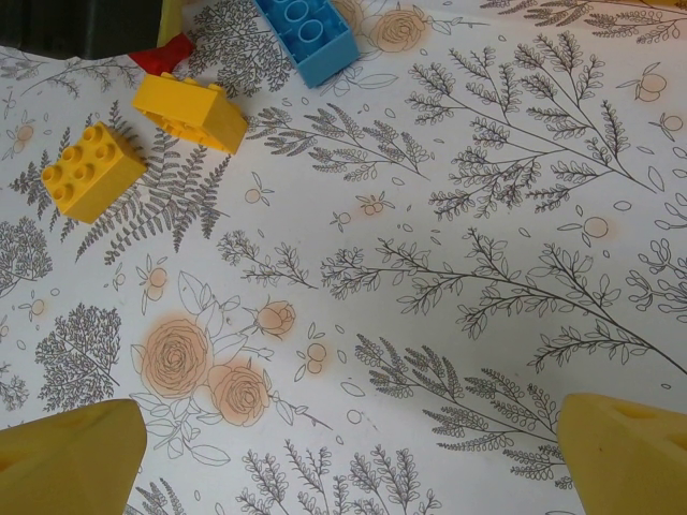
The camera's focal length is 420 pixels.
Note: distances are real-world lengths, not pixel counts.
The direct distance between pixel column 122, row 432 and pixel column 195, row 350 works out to 0.125 m.
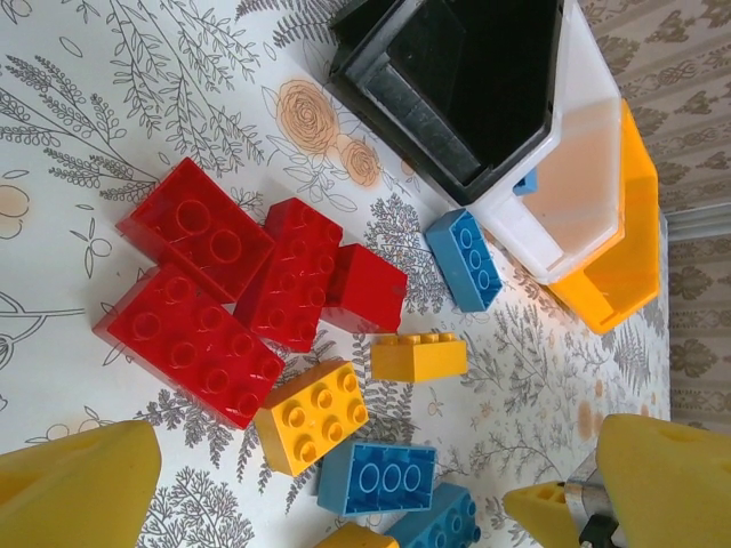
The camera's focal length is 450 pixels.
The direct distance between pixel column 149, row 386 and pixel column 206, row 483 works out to 0.046 m.
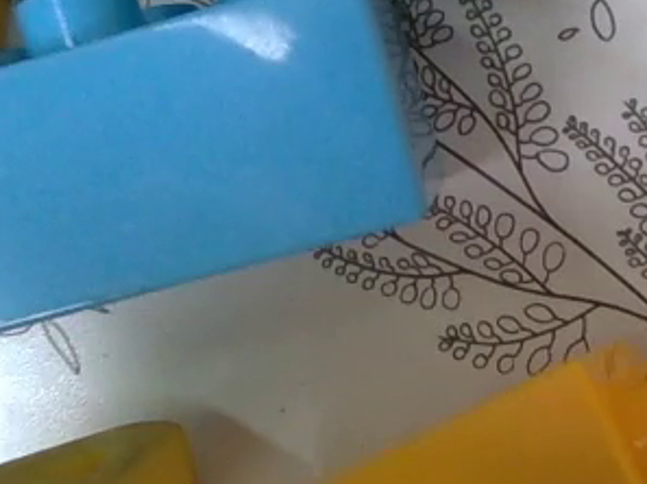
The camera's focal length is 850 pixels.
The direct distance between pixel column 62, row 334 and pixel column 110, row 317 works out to 0.006 m.
